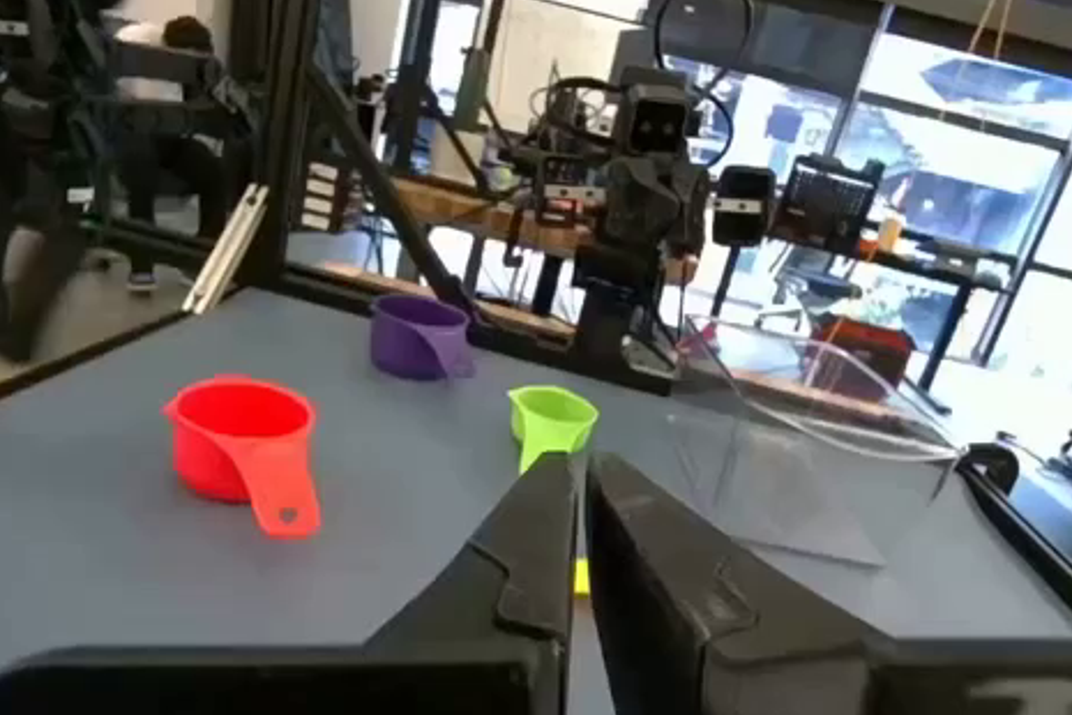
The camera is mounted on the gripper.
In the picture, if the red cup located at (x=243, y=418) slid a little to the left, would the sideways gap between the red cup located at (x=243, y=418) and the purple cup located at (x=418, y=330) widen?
yes
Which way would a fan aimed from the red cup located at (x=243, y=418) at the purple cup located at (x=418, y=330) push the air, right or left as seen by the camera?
right
